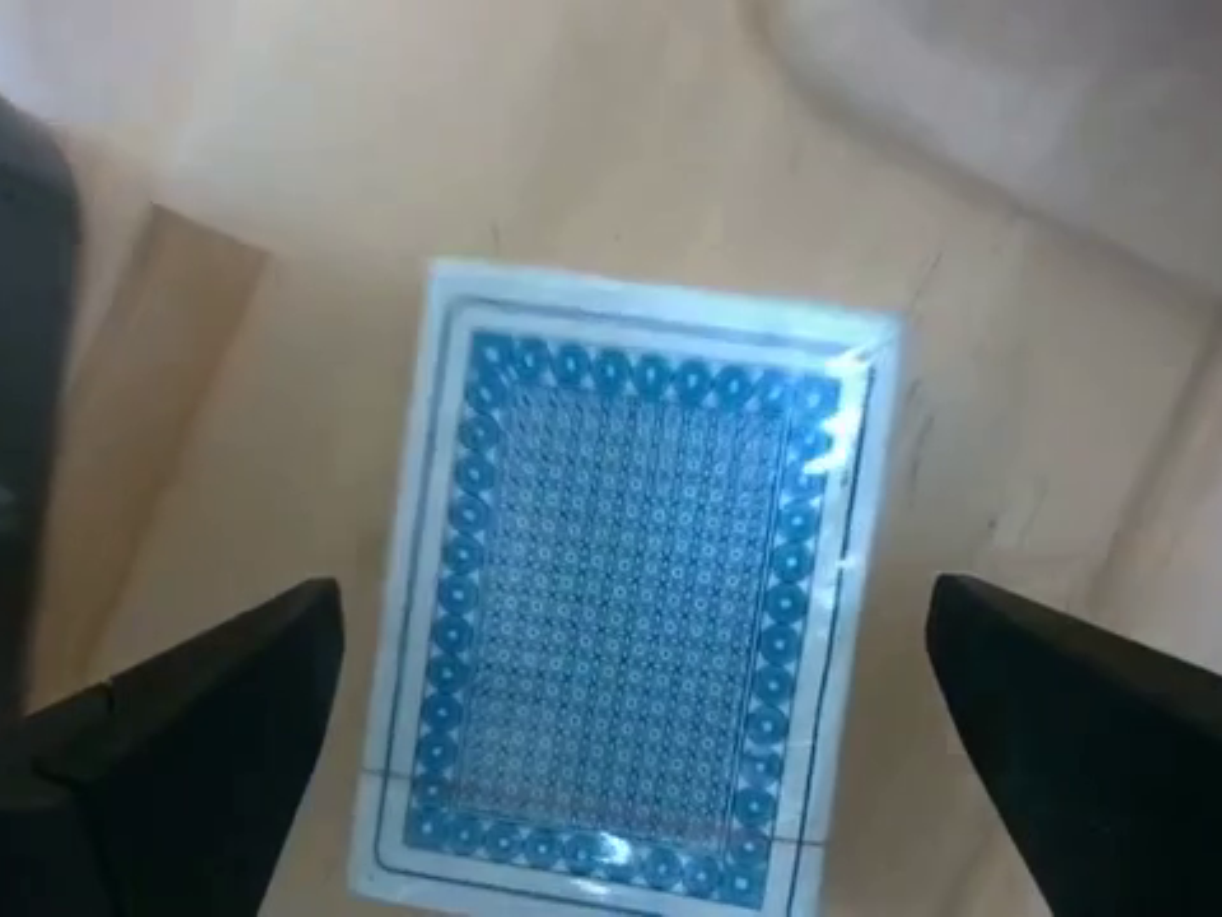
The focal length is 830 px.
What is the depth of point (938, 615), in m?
0.106
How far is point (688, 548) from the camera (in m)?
0.114
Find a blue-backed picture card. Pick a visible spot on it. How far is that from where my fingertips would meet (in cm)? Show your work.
Where the fingertips would meet: at (644, 612), depth ≈ 11.0 cm
Blue-backed picture card: at (637, 599), depth ≈ 11.5 cm
Forward = object depth − fingertip depth = 11.5 − 11.0 = 0.5 cm
Right of the fingertips ≈ 0.0 cm
Down from the fingertips ≈ -0.1 cm
Distance = √(forward² + right² + down²) = √(0.5² + 0.0² + (-0.1)²) = 0.5 cm
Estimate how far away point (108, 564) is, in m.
0.130
